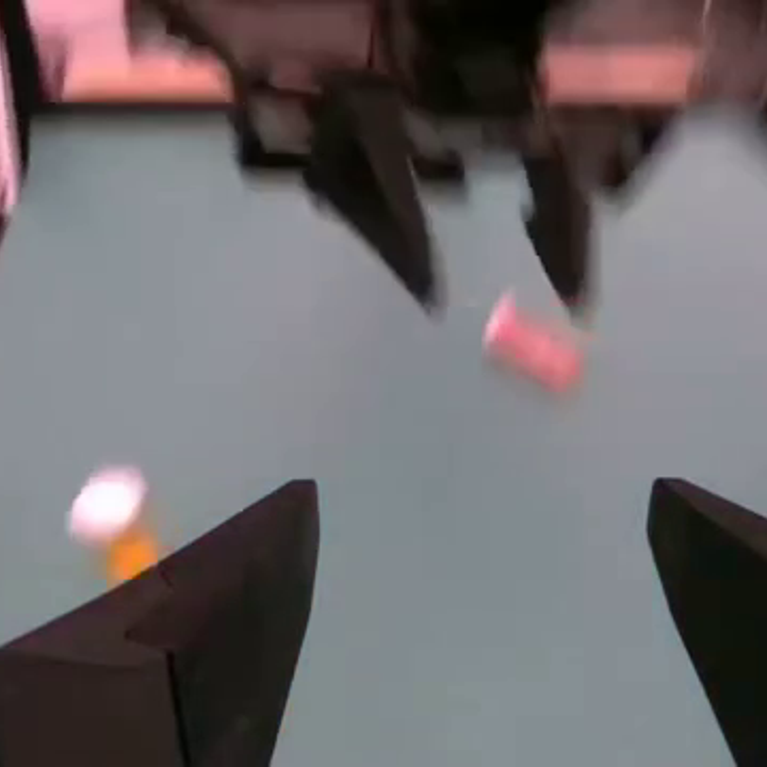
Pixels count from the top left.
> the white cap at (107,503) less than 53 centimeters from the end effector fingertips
Yes
